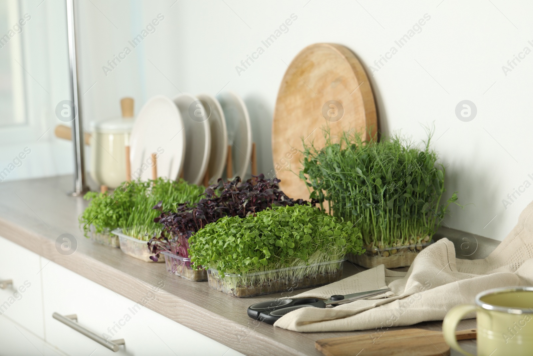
Operator: Estimate the actual length of the green microgreen located at x=273, y=240. (Unit: millimeters) Digits only.
Robot: 227
Operator: what length is the white plate located at x=195, y=137
(Unit: millimeters) Digits only.
Robot: 176
Operator: In this picture, how far from the camera is the scissors, in millimeters? Digits only.
Robot: 1033
